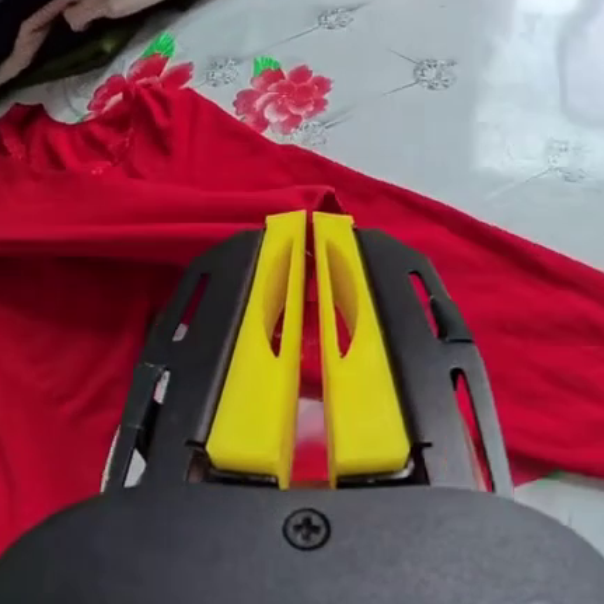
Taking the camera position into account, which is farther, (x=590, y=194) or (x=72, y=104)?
(x=72, y=104)

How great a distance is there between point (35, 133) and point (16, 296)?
203 millimetres

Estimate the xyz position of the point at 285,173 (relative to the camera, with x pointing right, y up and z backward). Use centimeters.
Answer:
(-1.2, 9.0, -26.8)

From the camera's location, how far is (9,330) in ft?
0.98

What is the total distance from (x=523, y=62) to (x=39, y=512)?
52.3 centimetres

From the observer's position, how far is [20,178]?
0.34 meters

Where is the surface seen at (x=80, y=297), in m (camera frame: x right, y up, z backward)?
(-0.173, -0.002, -0.282)

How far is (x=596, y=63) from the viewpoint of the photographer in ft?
0.77

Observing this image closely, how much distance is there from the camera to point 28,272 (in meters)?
0.30

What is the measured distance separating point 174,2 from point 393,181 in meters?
0.38

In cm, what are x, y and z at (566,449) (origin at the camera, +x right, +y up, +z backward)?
(14.2, -8.5, -18.3)

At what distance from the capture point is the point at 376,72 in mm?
281

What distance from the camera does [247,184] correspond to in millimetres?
274

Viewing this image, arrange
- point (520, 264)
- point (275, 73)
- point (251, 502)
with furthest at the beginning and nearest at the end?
point (275, 73) → point (520, 264) → point (251, 502)

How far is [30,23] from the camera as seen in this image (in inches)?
12.76

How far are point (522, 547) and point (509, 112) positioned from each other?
289 mm

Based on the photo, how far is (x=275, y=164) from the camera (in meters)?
0.27

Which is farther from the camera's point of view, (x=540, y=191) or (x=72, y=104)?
(x=72, y=104)

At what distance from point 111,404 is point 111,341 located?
1.78 inches

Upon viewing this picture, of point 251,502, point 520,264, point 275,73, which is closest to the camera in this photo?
point 251,502

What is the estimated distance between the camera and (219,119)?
295 mm

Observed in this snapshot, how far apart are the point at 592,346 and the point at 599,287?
0.115 feet

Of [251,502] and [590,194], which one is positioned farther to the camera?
[590,194]
